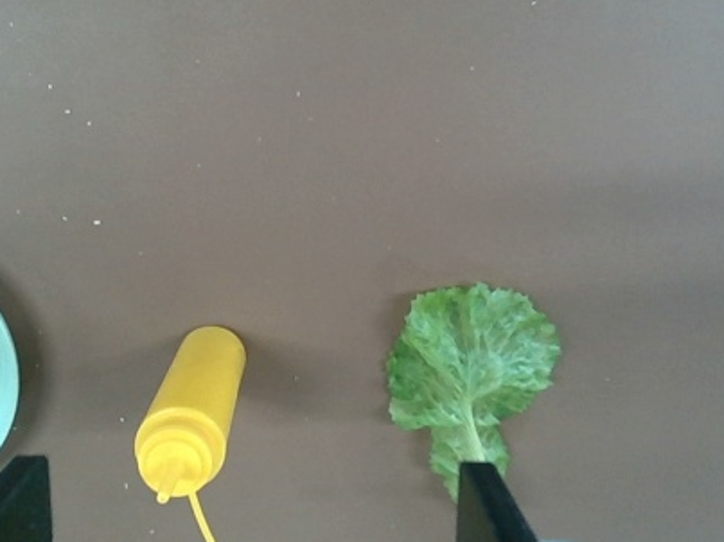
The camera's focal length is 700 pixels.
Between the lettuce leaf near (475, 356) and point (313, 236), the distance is 13.6 cm.
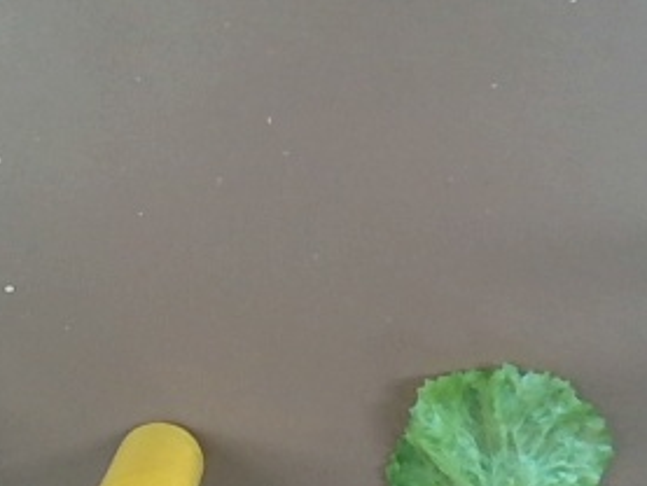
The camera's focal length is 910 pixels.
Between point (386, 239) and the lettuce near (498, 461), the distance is 12.9 cm.
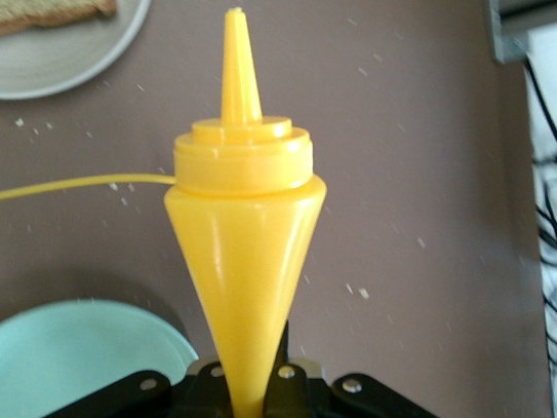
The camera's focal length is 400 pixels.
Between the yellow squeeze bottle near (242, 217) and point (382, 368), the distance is 38.6 cm.
